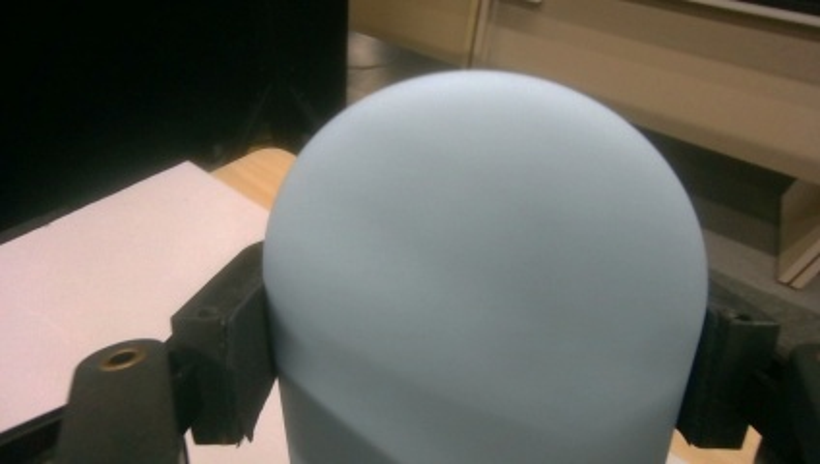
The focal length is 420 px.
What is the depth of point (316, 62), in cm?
121.6
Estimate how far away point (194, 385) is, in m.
0.067
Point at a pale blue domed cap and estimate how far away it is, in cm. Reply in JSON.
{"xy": [484, 281], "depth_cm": 6.5}
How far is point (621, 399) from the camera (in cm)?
6.7
